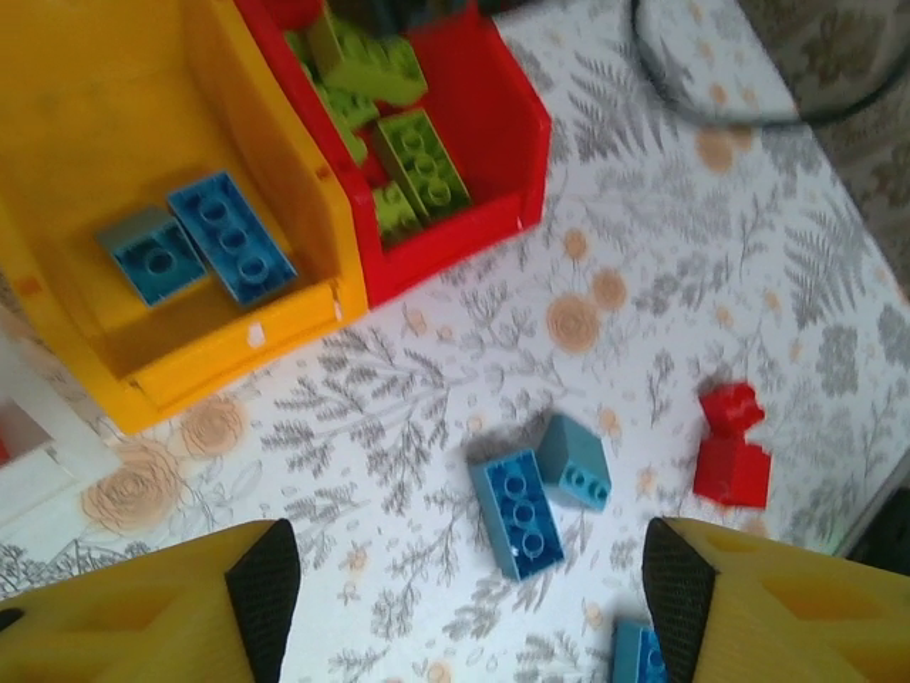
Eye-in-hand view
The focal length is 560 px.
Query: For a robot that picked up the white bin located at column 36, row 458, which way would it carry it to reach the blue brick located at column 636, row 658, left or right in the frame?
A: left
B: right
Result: B: right
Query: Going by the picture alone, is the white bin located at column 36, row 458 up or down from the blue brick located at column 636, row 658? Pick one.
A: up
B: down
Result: A: up
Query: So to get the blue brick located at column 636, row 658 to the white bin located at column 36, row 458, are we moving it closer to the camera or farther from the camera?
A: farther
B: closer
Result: B: closer
